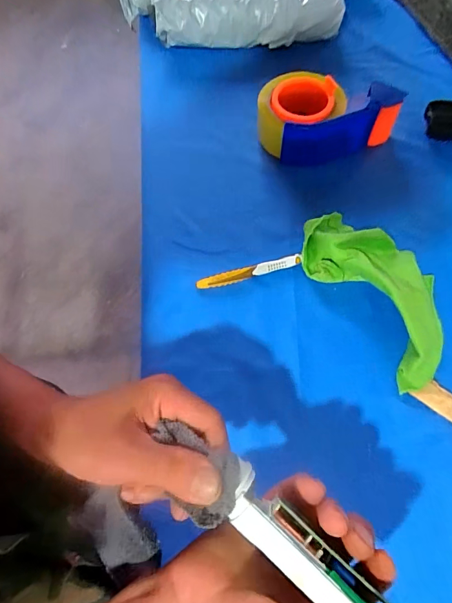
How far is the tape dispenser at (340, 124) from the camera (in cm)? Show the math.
Edge pixels: (257, 110), (400, 110)
Actual size across the view ≈ 17.5 cm
Apparent size = 400 - 257 = 143 px
Focal length ≈ 360 px
Distance = focal length * actual size / apparent size = 360 * 17.5 / 143 = 44.1 cm
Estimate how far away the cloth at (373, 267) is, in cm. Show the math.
Edge pixels: (307, 220), (434, 379)
Actual size across the view ≈ 20.3 cm
Apparent size = sqrt((434 - 307)^2 + (379 - 220)^2) = 203 px
Distance = focal length * actual size / apparent size = 360 * 20.3 / 203 = 36.0 cm
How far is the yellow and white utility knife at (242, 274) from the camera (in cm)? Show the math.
Edge pixels: (196, 287), (301, 258)
Actual size across the view ≈ 11.6 cm
Apparent size = sqrt((301 - 196)^2 + (287 - 258)^2) = 109 px
Distance = focal length * actual size / apparent size = 360 * 11.6 / 109 = 38.3 cm
